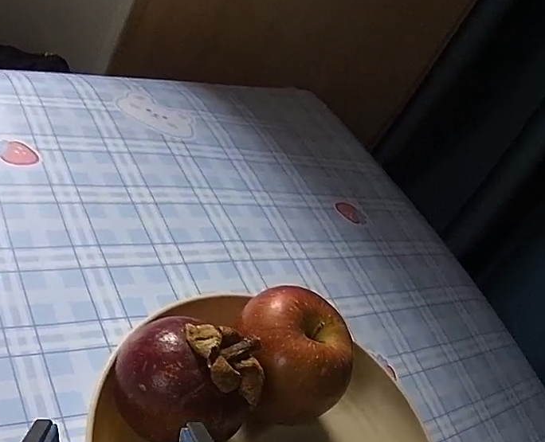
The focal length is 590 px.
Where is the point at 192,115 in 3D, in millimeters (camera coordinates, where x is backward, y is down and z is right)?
(-468, -85, -63)

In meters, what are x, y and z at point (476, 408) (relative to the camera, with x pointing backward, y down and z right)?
(-0.381, 0.124, 0.148)

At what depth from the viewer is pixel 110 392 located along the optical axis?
22.2 cm

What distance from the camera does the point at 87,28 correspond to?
115.5 centimetres

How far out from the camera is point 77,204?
32.6 cm

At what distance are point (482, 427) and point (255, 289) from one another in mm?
189

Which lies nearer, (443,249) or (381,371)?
(381,371)

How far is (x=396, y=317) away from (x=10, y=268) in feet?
0.850

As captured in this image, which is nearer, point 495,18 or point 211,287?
point 211,287

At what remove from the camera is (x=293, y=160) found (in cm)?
49.4

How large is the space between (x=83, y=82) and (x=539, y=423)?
448mm

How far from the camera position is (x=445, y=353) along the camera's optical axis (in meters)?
0.406

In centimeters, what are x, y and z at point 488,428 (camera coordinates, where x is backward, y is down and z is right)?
(-37.3, 13.6, 15.7)

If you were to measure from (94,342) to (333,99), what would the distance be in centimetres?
44.3

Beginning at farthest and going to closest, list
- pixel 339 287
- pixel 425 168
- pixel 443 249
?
pixel 425 168 → pixel 443 249 → pixel 339 287

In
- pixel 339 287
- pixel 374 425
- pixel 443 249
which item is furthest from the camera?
pixel 443 249

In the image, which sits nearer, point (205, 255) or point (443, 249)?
point (205, 255)

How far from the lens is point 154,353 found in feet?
0.723

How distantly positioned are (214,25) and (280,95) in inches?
3.79

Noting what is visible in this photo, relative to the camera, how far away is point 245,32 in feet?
1.882

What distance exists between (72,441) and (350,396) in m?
0.156

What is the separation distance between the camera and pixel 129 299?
0.964 ft

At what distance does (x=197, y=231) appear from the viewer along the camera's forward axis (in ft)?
1.185
